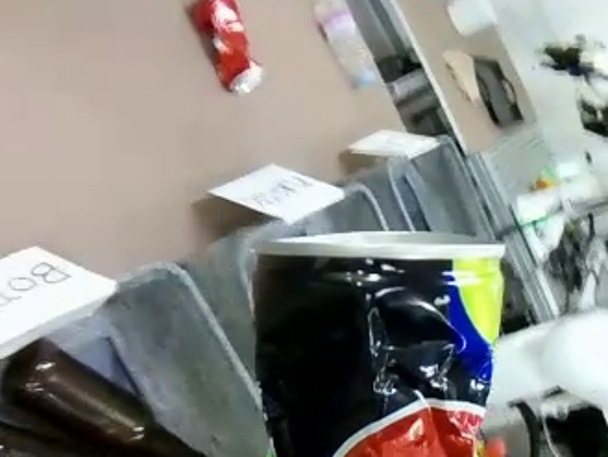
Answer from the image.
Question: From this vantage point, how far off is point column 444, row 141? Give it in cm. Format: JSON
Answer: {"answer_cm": 110.1}

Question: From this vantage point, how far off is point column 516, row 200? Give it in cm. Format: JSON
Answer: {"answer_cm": 212.6}

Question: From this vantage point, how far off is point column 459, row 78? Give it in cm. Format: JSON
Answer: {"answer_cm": 216.1}

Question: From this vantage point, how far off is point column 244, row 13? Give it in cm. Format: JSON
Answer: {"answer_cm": 94.6}

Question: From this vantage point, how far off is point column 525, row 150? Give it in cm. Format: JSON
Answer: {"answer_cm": 249.8}

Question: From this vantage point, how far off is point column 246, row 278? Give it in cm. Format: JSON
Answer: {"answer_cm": 58.4}

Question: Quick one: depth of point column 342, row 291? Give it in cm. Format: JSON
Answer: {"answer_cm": 11.4}

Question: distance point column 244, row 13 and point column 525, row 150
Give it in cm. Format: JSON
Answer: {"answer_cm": 181.5}

